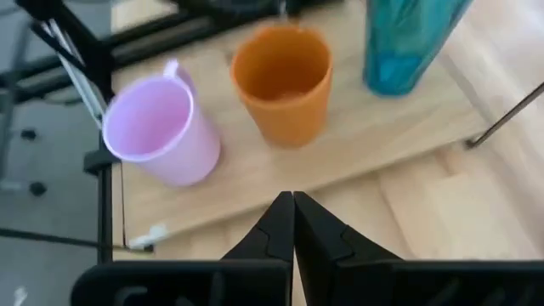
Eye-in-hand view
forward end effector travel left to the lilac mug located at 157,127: 177 millimetres
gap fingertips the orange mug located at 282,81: 204 millimetres
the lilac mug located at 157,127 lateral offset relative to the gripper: left: 126 millimetres
